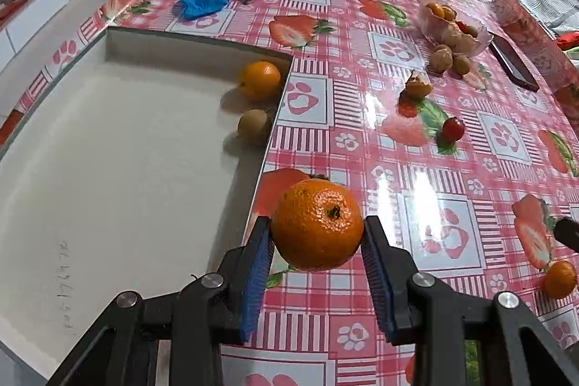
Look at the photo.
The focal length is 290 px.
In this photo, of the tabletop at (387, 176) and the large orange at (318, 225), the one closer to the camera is the large orange.
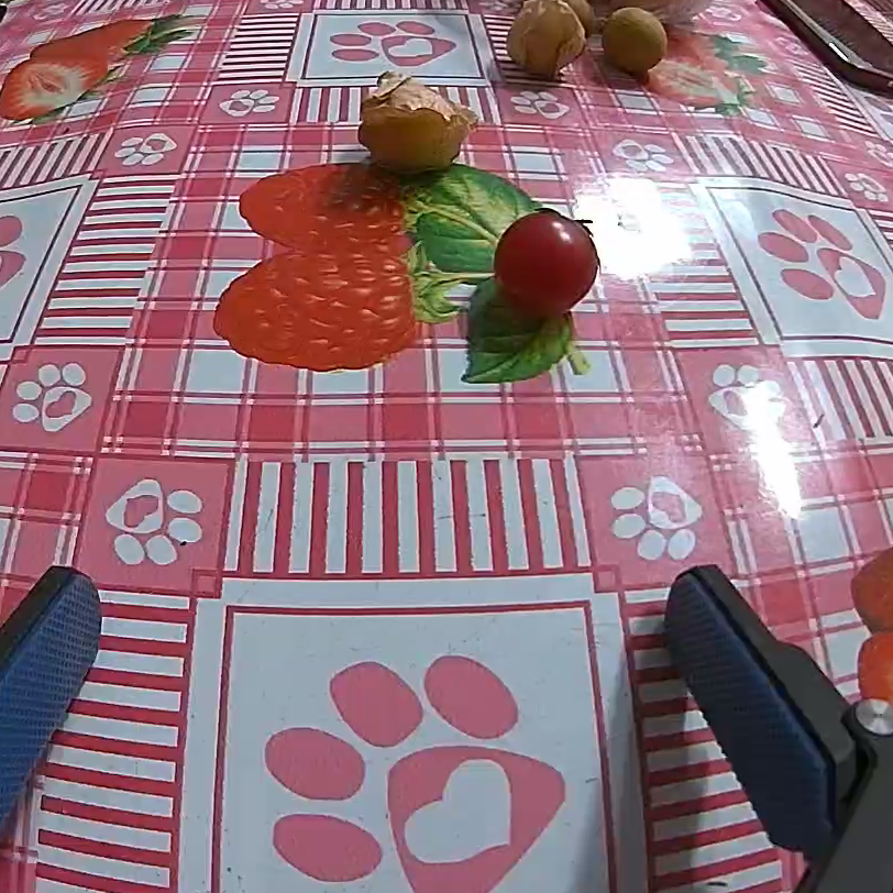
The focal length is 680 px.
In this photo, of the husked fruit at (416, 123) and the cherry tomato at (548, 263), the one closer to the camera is the cherry tomato.
